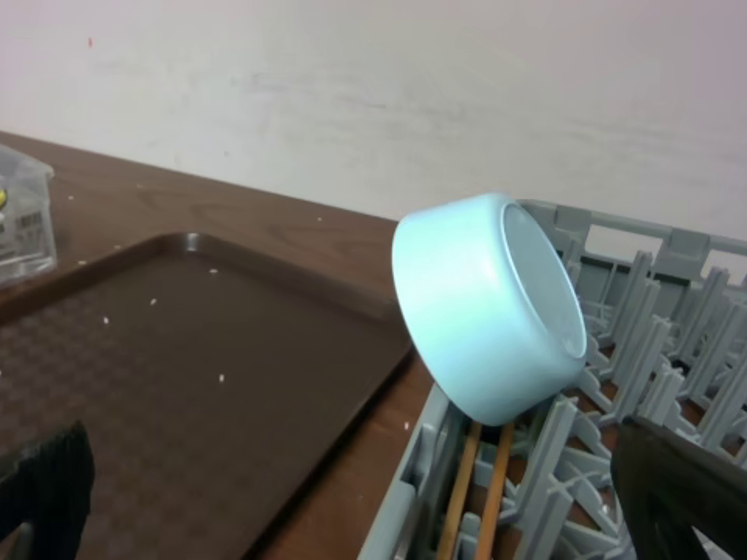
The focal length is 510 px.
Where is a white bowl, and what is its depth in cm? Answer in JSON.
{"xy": [483, 287], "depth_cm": 21.1}
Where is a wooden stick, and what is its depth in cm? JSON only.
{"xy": [448, 535], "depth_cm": 24.7}
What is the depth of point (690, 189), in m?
0.508
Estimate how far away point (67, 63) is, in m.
0.752
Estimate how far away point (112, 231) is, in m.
0.561
